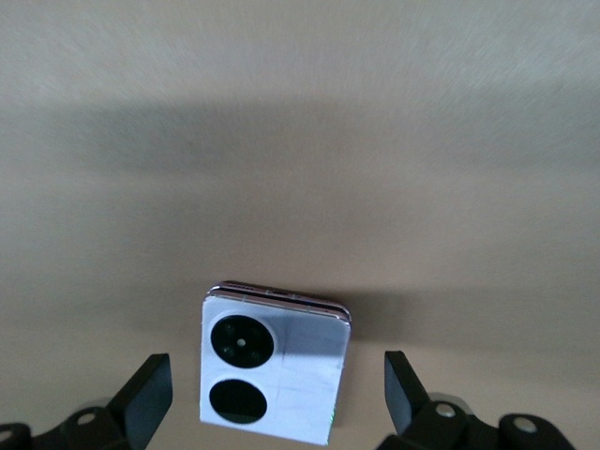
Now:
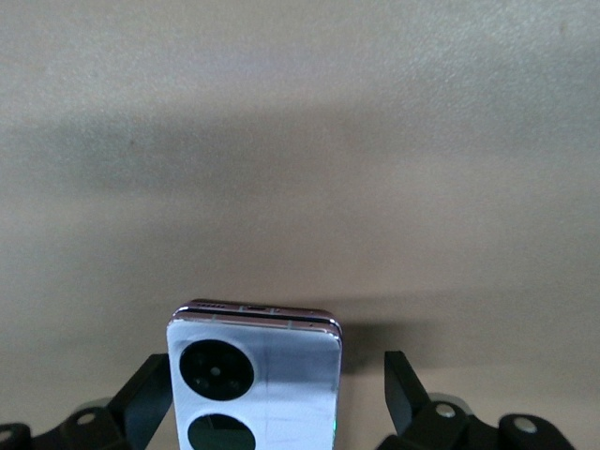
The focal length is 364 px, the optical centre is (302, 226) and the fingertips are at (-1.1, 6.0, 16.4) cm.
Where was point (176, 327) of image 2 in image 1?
[211, 302]
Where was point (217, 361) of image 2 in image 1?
[243, 334]
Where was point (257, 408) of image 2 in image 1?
[272, 377]
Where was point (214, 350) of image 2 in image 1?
[242, 324]
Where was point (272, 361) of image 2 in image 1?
[290, 338]
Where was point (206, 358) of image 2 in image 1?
[235, 331]
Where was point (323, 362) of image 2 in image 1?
[333, 343]
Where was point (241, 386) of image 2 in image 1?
[261, 357]
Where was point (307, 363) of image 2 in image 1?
[320, 342]
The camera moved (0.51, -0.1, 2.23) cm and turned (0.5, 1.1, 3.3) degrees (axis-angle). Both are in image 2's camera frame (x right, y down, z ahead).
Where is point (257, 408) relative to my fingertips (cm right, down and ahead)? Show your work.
Match in image 1: (272, 377)
Lens distortion: small
With the camera's turn undone = (272, 377) rotated by (-0.5, -1.1, -3.3) degrees = (274, 383)
Shift in y = 383 - 408 = -25 px
Pixels from centre = 383 - 226 = 157 px
Depth = (focal length * move down - pixels from centre * move ahead) / shift = (364 * (-0.1) - 157 * 2.23) / (-25) = (-36.4 - 350.11) / (-25) = -386.51 / (-25) = 15.5 cm
Right of the camera = (x - centre x) * depth / focal length = (257 - 302) * 15.5 / 364 = -1.9 cm
Down from the camera = (y - centre y) * depth / focal length = (408 - 226) * 15.5 / 364 = 7.8 cm
From the fingertips = (right, down, depth) - fingertips = (-1.9, 7.8, 15.5) - (-1.1, 6.0, 16.4) = (-0.8, 1.8, -0.9) cm
Between the fingers? maybe
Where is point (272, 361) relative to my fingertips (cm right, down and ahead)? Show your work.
Match in image 1: (290, 338)
Lens distortion: small
With the camera's turn undone = (290, 338) rotated by (-0.5, -1.1, -3.3) degrees = (290, 342)
Shift in y = 342 - 361 = -19 px
Pixels from centre = 342 - 226 = 116 px
Depth = (focal length * move down - pixels from centre * move ahead) / shift = (364 * (-0.1) - 116 * 2.23) / (-19) = (-36.4 - 258.68) / (-19) = -295.08 / (-19) = 15.5 cm
Right of the camera = (x - centre x) * depth / focal length = (272 - 302) * 15.5 / 364 = -1.3 cm
Down from the camera = (y - centre y) * depth / focal length = (361 - 226) * 15.5 / 364 = 5.7 cm
From the fingertips = (right, down, depth) - fingertips = (-1.3, 5.7, 15.5) - (-1.1, 6.0, 16.4) = (-0.2, -0.3, -0.9) cm
Between the fingers? yes
